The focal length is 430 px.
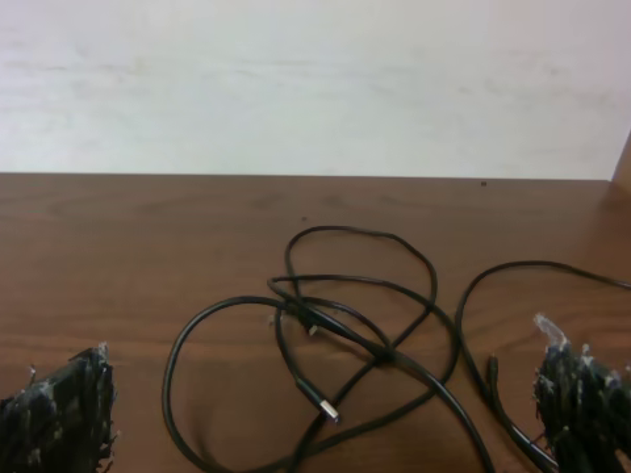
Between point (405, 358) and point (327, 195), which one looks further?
point (327, 195)

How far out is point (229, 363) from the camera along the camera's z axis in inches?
12.27

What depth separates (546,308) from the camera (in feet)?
1.266

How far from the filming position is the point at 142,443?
10.05 inches

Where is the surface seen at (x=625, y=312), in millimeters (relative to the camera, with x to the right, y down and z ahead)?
(284, 69, 388)

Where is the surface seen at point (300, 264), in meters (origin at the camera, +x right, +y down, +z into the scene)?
(-0.015, 0.028, 0.424)

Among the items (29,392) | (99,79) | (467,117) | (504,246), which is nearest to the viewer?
(29,392)

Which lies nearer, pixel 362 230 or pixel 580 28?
pixel 362 230

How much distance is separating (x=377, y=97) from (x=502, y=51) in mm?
173

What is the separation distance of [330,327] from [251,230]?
0.585ft

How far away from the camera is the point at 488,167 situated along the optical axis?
633 millimetres

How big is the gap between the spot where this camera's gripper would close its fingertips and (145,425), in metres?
0.218

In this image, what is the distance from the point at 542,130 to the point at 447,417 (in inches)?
19.43

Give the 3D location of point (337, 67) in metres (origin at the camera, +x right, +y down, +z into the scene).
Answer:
(0.028, -0.215, 0.542)

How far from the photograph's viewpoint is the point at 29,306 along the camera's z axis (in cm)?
35.0

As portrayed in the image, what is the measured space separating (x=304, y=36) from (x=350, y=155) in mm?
168

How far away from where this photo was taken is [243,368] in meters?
0.309

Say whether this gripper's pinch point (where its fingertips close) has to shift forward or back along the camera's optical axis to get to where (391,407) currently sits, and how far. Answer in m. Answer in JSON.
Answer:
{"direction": "forward", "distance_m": 0.190}

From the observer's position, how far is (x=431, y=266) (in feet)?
1.422

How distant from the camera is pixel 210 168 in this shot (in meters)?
0.592

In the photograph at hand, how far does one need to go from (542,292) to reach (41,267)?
473mm

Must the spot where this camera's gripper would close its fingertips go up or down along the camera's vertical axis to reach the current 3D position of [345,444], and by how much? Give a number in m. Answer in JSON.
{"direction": "down", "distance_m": 0.093}

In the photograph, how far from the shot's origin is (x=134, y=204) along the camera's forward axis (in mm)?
509

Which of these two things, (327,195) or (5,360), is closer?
(5,360)

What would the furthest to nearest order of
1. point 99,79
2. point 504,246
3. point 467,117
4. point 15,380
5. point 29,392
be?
point 467,117 → point 99,79 → point 504,246 → point 15,380 → point 29,392

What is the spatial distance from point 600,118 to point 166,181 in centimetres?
62.3

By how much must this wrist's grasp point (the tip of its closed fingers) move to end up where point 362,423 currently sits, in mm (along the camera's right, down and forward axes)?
(30, 86, 178)
